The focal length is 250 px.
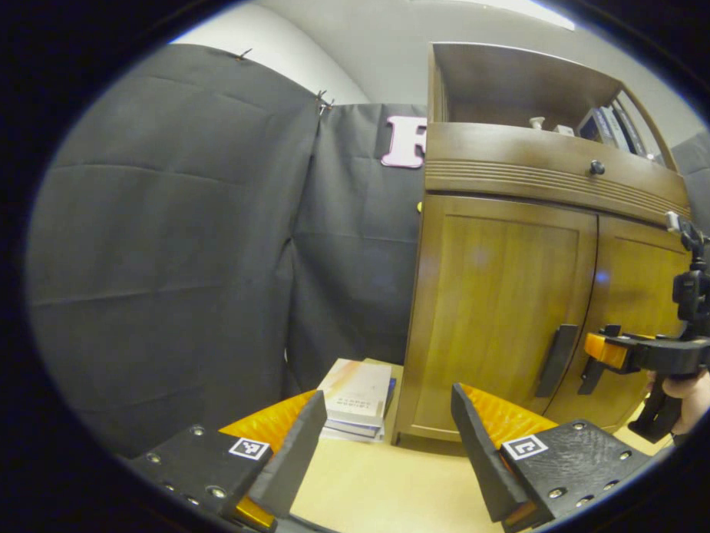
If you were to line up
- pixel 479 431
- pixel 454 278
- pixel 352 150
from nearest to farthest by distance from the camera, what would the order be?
pixel 479 431 → pixel 454 278 → pixel 352 150

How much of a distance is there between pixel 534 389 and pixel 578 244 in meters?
0.222

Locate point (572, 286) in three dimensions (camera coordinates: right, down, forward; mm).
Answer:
(250, 24, 200)

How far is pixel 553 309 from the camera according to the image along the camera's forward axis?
0.212m

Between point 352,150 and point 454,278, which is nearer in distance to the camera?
point 454,278

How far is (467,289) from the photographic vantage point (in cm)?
25.8

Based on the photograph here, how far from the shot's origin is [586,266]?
190mm

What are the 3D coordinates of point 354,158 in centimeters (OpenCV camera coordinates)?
(-1.2, -39.5, 72.4)

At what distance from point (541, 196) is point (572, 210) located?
4.6cm

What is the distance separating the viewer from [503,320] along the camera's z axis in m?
0.241

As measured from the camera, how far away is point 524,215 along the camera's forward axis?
0.222 meters

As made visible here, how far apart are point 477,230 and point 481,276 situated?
2.36 inches

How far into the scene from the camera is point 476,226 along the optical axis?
24.8cm

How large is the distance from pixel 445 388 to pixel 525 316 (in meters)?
0.153

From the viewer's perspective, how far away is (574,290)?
19.9cm

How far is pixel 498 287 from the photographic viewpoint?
0.794ft

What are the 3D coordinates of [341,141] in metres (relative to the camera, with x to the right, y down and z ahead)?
(-0.058, -0.483, 0.741)

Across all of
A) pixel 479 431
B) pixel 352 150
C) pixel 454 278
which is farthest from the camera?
pixel 352 150

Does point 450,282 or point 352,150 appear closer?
point 450,282

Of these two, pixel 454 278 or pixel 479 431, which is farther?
pixel 454 278

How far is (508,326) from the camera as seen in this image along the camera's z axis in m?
0.238

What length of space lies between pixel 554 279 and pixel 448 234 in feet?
0.465

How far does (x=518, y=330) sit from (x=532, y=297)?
0.159 ft
